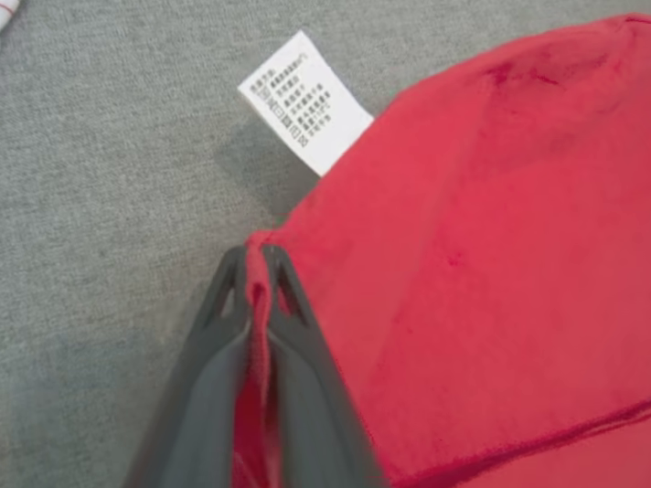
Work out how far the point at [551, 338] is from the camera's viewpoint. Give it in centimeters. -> About 18.3 cm.
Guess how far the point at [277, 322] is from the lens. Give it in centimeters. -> 8.0 cm.
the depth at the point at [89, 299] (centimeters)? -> Its depth is about 12.1 cm.
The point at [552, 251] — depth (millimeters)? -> Looks like 189 mm.
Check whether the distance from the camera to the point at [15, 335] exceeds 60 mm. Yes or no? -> Yes
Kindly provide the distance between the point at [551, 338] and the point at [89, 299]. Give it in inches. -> Estimated: 6.5 in.
